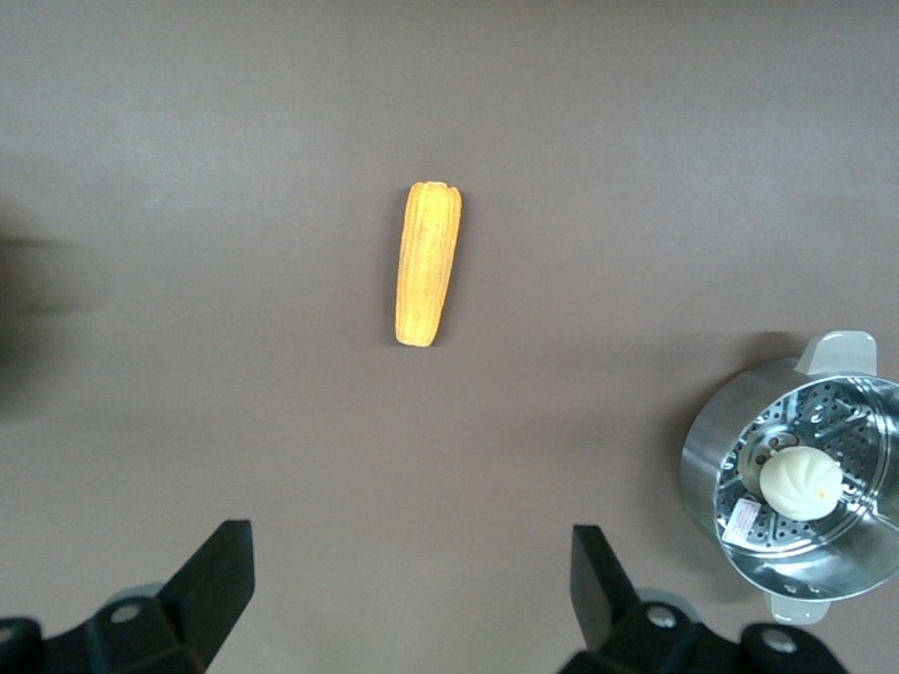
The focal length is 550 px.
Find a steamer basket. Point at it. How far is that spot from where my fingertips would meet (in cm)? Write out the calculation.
Where the fingertips would meet: at (417, 537), depth ≈ 16.4 cm
Steamer basket: at (728, 433), depth ≈ 52.1 cm
Ahead = object depth - fingertip depth = 52.1 - 16.4 = 35.7 cm
Right of the fingertips ≈ 27.6 cm
Down from the fingertips ≈ 3.1 cm
Distance = √(ahead² + right² + down²) = √(35.7² + 27.6² + 3.1²) = 45.2 cm
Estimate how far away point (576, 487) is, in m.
0.598
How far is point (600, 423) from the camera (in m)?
0.583
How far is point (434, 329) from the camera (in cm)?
52.4
